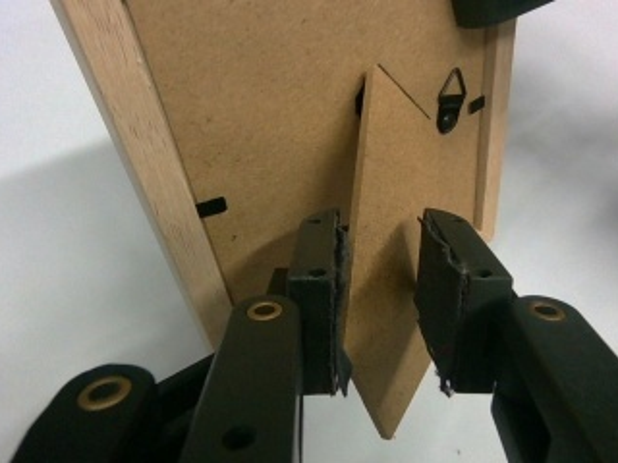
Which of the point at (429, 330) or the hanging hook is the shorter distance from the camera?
The point at (429, 330), by the look of it.
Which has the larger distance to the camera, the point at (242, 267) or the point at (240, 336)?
The point at (242, 267) is the farther one.
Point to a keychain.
No keychain in view, so I can't say.
